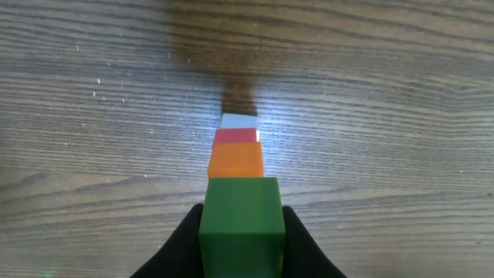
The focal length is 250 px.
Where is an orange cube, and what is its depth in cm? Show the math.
Pixel: (235, 162)
Edges: (210, 160), (261, 159)
Size in pixels = sqrt((261 - 210)^2 + (160 - 159)^2) = 51 px
Physical size: about 2.4 cm
Depth = focal length * physical size / size in pixels = 250 * 2.4 / 51 = 11.8 cm
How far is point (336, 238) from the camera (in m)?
0.242
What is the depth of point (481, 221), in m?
0.234
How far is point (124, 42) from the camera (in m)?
0.163
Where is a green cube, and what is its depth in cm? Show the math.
Pixel: (242, 222)
Edges: (200, 227), (284, 227)
Size in pixels = 284 - 200 = 84 px
Physical size: about 2.5 cm
Depth = focal length * physical size / size in pixels = 250 * 2.5 / 84 = 7.4 cm
